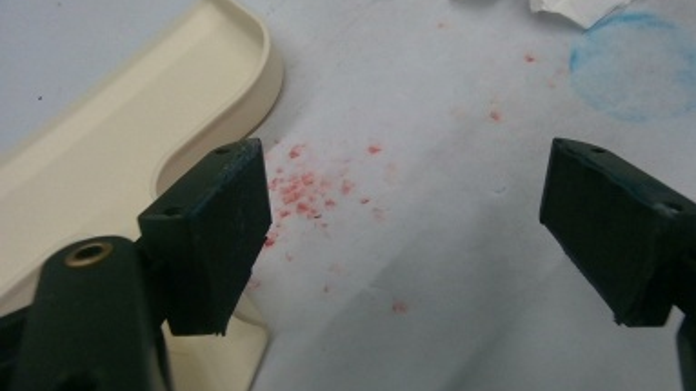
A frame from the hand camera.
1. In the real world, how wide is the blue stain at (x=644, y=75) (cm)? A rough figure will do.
Approximately 5 cm.
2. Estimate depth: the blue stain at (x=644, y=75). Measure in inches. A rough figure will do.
Estimated at 5 in.
